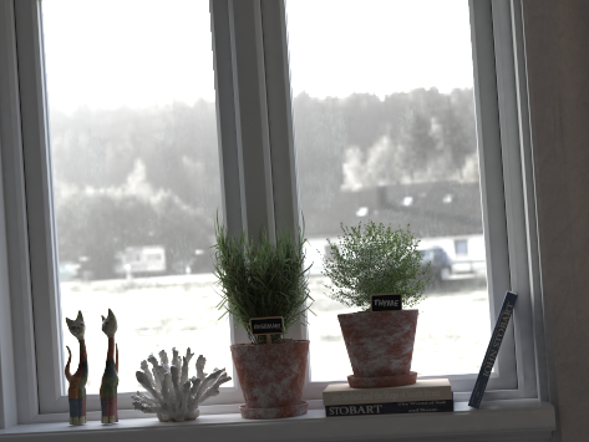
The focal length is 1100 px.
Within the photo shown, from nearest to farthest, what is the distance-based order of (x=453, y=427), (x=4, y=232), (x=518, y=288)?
(x=453, y=427)
(x=518, y=288)
(x=4, y=232)

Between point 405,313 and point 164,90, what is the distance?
2.29 ft

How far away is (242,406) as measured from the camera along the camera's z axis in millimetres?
2127

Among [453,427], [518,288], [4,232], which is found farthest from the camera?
[4,232]

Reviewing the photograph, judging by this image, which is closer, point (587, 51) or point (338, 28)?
point (587, 51)

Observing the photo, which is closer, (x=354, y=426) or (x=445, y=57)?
(x=354, y=426)

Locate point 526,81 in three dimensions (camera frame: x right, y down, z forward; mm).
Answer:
(432, -259, 2079)

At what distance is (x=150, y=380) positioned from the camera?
2.19 meters

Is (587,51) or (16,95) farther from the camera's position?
(16,95)

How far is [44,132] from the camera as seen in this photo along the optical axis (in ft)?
7.57

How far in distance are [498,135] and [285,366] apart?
0.62 metres

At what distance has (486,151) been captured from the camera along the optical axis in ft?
7.14

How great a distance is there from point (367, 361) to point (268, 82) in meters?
0.61

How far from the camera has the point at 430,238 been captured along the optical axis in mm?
2206

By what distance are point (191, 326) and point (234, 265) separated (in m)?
0.26

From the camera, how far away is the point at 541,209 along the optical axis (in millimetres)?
2042

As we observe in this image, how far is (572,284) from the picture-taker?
1956 millimetres

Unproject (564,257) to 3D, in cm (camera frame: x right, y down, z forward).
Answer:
(48, 6, 196)

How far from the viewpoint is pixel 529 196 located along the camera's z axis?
206 cm

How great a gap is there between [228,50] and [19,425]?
2.87ft

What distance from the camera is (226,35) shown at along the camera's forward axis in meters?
2.26

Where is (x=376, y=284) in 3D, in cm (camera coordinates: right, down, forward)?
(16, 12, 208)

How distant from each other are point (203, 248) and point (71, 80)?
0.45 meters
